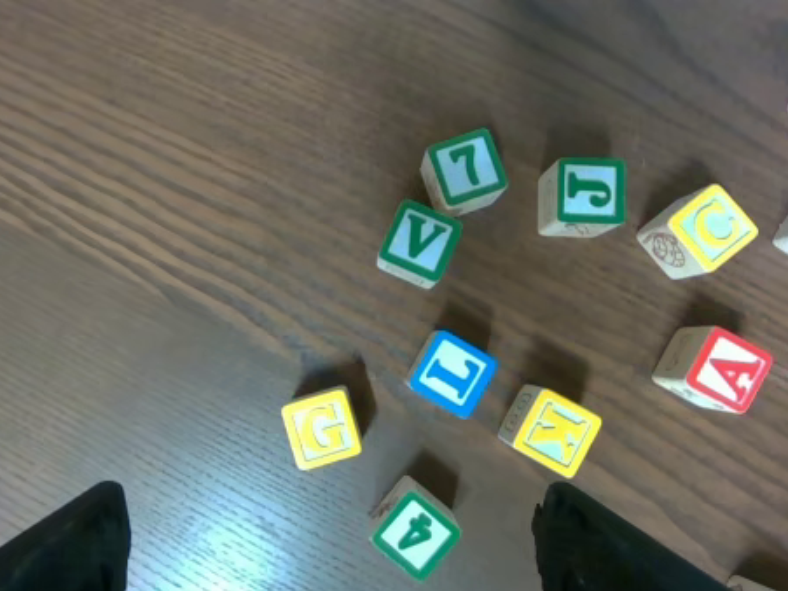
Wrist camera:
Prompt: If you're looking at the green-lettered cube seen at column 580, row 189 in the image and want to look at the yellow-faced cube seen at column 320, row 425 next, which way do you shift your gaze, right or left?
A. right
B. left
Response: B.

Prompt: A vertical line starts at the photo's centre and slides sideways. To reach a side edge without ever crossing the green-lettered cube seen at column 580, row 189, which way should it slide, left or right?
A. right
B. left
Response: B.

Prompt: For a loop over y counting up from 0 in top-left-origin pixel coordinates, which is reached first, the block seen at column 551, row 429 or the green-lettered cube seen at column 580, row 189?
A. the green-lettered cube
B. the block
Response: A.

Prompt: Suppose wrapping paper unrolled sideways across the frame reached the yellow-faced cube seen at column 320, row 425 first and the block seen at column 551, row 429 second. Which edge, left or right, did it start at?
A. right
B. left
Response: B.

